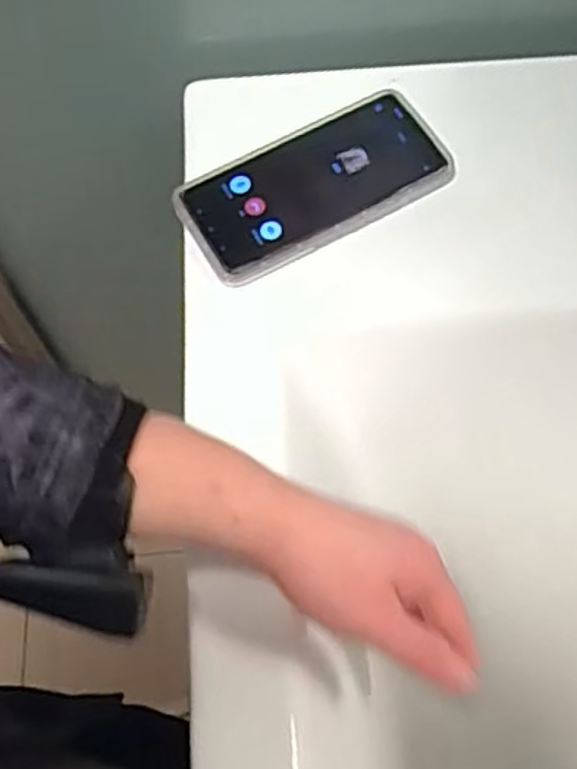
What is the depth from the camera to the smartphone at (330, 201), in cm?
52.7
